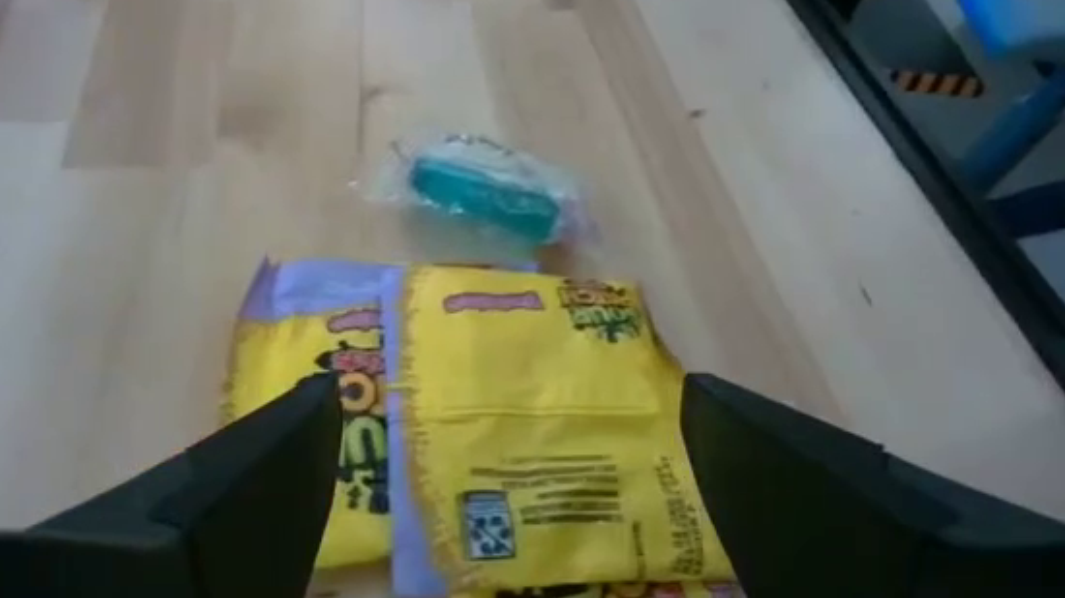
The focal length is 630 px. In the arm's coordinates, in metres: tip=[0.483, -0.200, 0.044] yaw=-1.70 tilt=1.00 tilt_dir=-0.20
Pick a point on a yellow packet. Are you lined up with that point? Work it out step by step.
Yellow packet: at (541, 378)
Spot straight below the gripper: (496, 447)
Offset right in the picture ≈ 0.011 m
Offset up in the picture ≈ 0.018 m
Picture right, in the arm's axes = (cos(yaw), sin(yaw)) = (cos(-1.70), sin(-1.70)) = (-0.129, -0.992)
Picture up, in the arm's axes = (-sin(yaw), cos(yaw)) = (0.992, -0.129)
Move = offset right · picture right + offset up · picture up = 0.011 · (-0.129, -0.992) + 0.018 · (0.992, -0.129) = (0.016, -0.013) m
Target = tip + move = (0.483, -0.200) + (0.016, -0.013) = (0.499, -0.213) m
Distance to move = √(0.016² + (-0.013)²) = 0.021 m
Lined up (within 0.02 m)? 0.021 ≥ 0.02, so no
